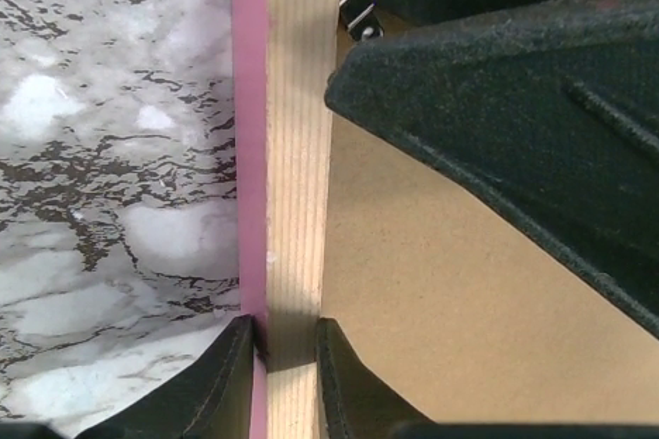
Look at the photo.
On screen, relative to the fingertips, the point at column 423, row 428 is lower.
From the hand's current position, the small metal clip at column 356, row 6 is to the right.
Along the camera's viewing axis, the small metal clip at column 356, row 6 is 12 centimeters out.
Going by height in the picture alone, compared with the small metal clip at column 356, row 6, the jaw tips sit lower.
